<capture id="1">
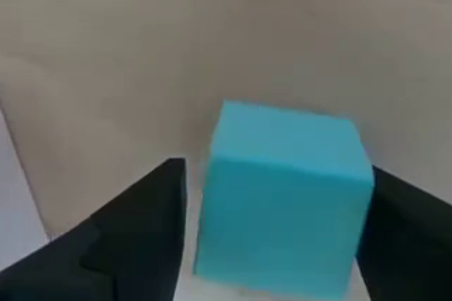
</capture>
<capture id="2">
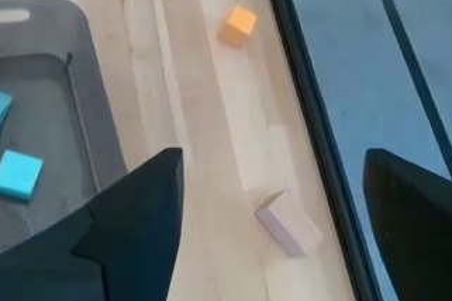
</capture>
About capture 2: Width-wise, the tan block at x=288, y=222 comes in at 4 cm.
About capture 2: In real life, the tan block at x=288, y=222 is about 7 cm long.
